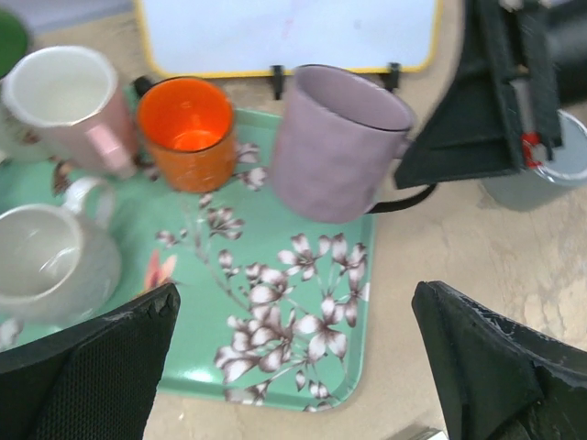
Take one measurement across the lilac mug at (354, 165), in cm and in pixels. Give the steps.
Actual span ~ 10.8 cm
Edge pixels: (343, 221), (371, 82)
Apparent span = sqrt((371 - 343)**2 + (221 - 82)**2) = 142 px
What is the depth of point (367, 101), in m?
0.300
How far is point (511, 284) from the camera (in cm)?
44.3
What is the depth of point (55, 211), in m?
0.305
